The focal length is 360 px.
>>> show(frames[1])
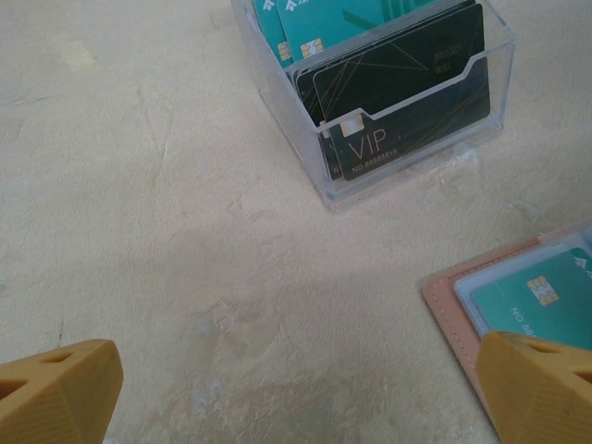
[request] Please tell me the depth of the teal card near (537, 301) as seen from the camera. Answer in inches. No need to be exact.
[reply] Approx. 6 inches.
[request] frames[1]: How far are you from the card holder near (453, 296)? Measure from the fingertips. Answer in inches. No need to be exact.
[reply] Approx. 4 inches.
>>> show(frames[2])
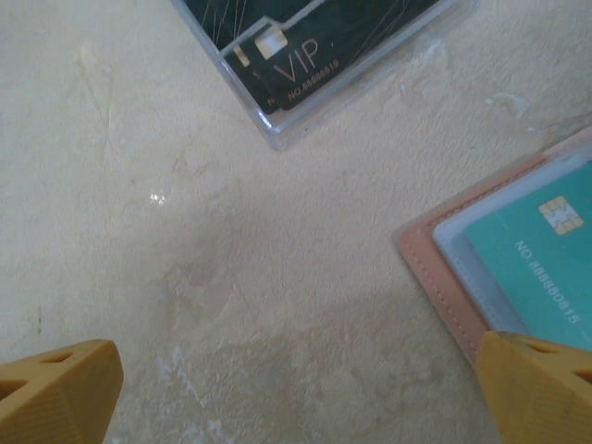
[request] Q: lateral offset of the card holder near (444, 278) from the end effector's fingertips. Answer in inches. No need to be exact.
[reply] 2 inches right.
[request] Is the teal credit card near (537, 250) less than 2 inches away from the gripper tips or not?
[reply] No.
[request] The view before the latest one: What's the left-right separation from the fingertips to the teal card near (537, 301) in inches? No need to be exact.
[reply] 4 inches right.
